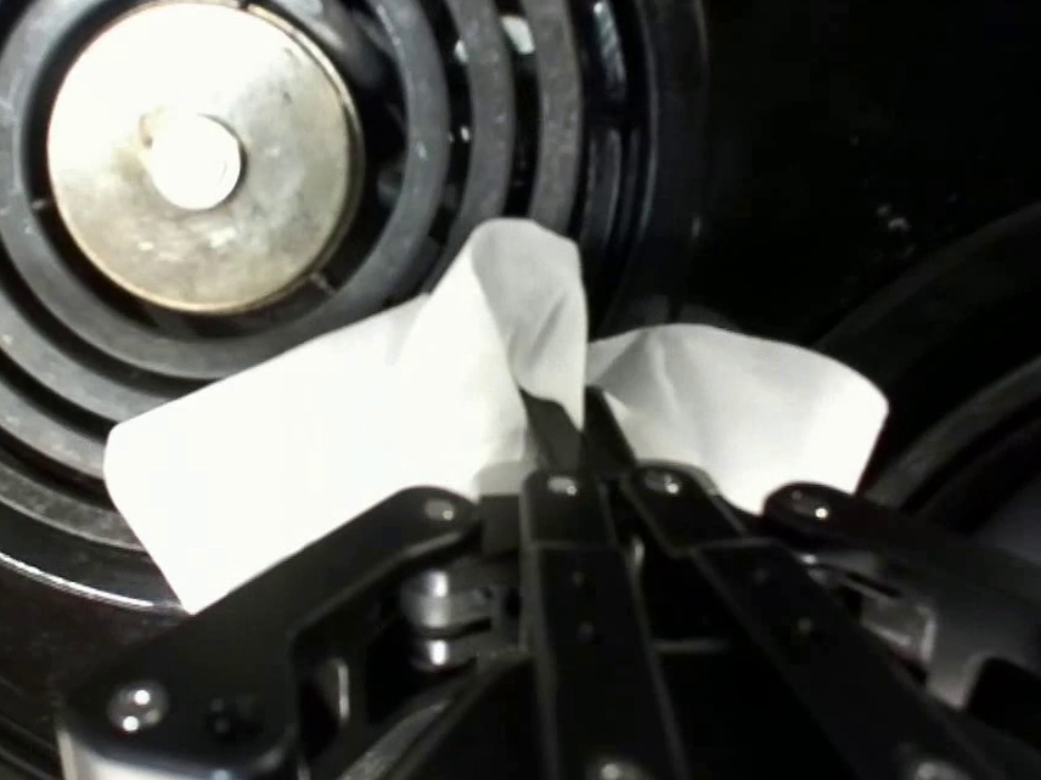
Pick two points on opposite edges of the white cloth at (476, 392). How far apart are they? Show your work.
Physical span ≈ 12.8 cm
Endpoints: (105, 459), (768, 340)
Apparent span = √((768 − 105)² + (459 − 340)²) = 674 px
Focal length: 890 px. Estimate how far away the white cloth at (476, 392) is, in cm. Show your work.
Distance from the camera = focal length × physical span ÷ apparent span = 890 × 12.8 ÷ 674 = 16.9 cm
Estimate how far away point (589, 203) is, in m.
0.17
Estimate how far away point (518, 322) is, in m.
0.17
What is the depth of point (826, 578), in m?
0.11
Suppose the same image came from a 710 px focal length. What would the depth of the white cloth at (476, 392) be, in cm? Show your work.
Distance from the camera = focal length × physical span ÷ apparent span = 710 × 12.8 ÷ 674 = 13.5 cm
